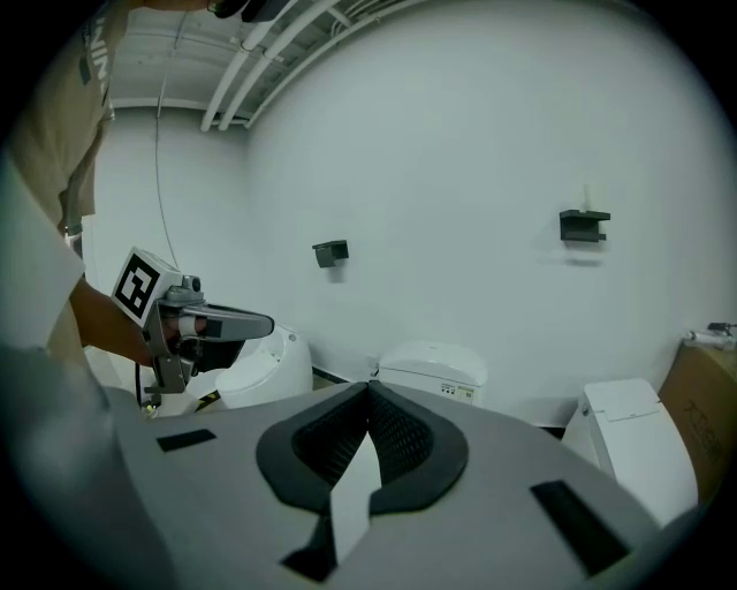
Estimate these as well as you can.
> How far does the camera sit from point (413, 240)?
727 mm
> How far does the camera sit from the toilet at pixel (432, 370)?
518 mm
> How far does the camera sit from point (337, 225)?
927 mm
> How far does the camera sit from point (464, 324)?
702 mm
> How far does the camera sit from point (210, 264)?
1169 mm
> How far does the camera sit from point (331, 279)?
1070 mm
